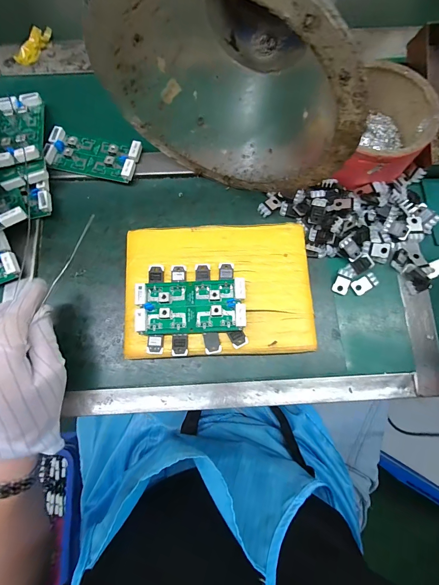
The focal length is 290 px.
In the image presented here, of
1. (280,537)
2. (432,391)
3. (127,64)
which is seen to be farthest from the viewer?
(432,391)

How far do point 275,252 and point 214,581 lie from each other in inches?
11.39

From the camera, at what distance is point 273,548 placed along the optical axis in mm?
202

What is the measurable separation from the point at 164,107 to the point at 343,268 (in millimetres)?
253

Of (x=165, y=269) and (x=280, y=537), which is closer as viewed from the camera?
(x=280, y=537)

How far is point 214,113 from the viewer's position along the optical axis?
12.25 inches

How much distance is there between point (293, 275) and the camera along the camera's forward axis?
0.31 m

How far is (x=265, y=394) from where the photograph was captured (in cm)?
29.4

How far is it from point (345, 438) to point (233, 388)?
0.868 ft

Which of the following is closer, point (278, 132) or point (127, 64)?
point (127, 64)

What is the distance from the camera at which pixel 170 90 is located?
0.28 m

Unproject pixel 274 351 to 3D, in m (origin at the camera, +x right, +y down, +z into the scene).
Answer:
(0.056, 0.060, 0.294)

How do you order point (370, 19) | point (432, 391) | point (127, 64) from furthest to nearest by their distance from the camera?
point (370, 19)
point (432, 391)
point (127, 64)

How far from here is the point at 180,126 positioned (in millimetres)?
306

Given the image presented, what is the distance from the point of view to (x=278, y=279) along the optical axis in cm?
31.2

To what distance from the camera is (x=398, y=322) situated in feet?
1.02

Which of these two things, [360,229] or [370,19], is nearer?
[360,229]

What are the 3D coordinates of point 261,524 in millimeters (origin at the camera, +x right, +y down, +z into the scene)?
(33, 180, 224)

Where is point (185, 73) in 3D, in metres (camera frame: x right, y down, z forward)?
(-0.033, -0.215, 0.284)

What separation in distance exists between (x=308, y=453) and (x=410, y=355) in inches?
8.70

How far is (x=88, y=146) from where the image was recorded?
0.35m

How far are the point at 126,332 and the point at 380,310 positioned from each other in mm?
273

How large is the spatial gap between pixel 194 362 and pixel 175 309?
0.06m
